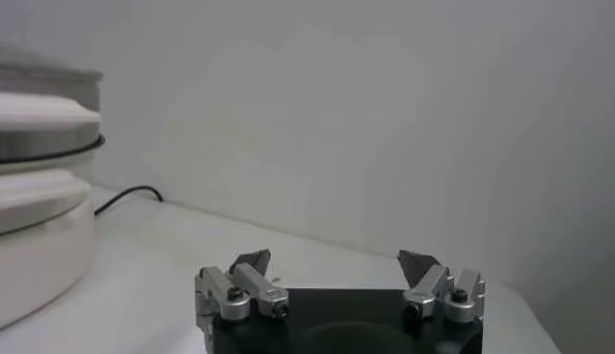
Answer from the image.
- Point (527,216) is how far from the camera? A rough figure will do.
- The camera is 0.48 metres from point (527,216).
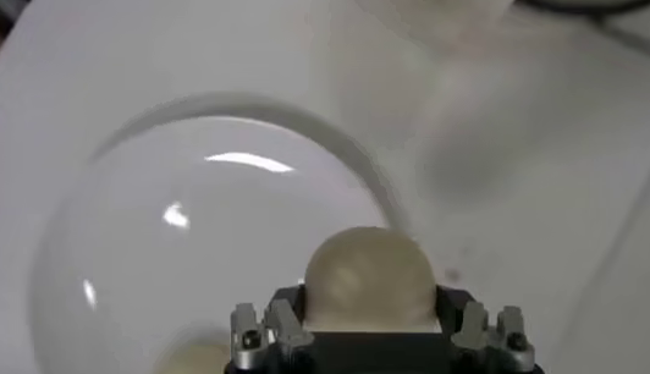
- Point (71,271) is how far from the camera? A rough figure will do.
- The camera is 0.38 metres from point (71,271).
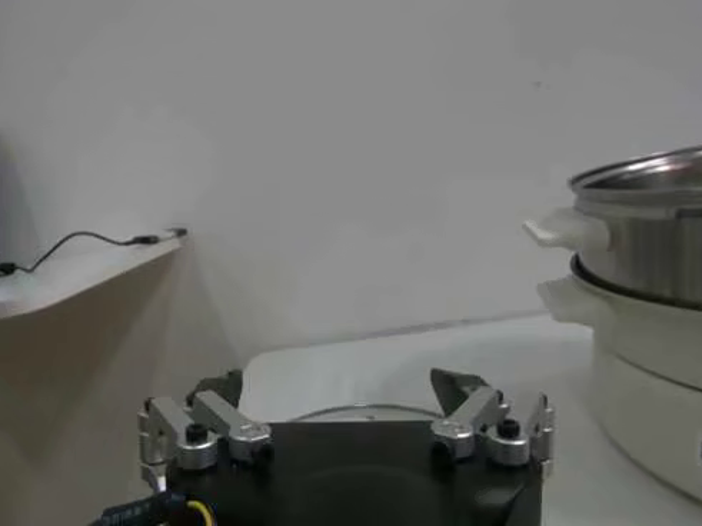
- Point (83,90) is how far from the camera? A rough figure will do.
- The camera is 0.70 metres from point (83,90).
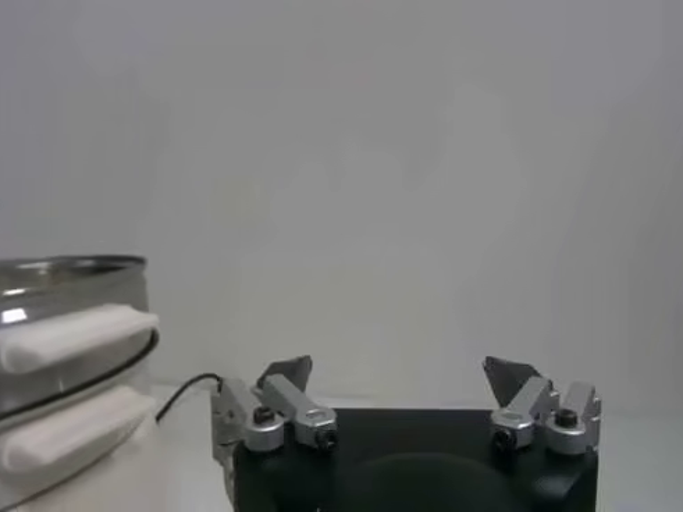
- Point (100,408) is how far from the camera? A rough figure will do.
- The camera is 0.31 metres from point (100,408).
